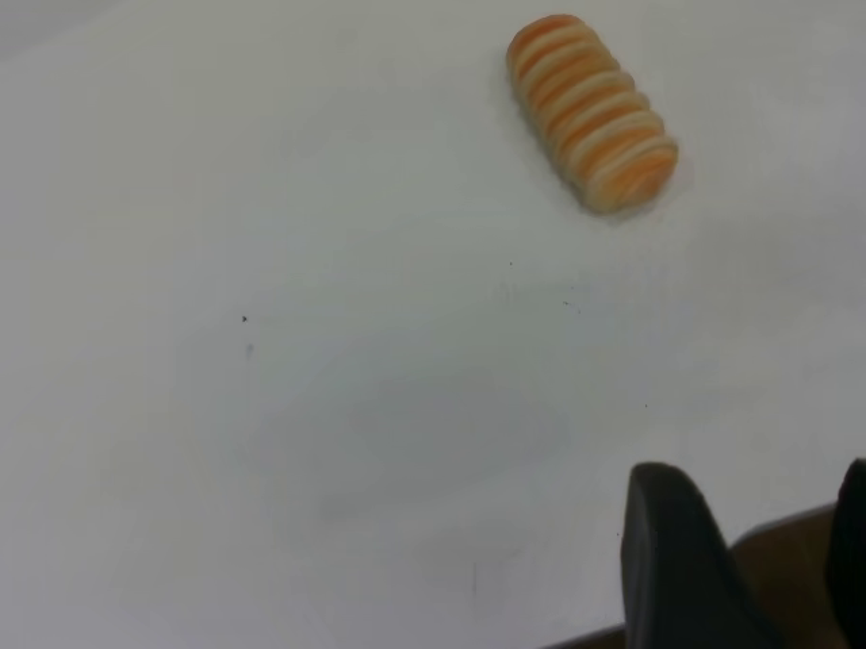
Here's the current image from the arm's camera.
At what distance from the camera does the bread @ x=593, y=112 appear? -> 48.5 centimeters
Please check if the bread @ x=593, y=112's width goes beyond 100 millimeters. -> no
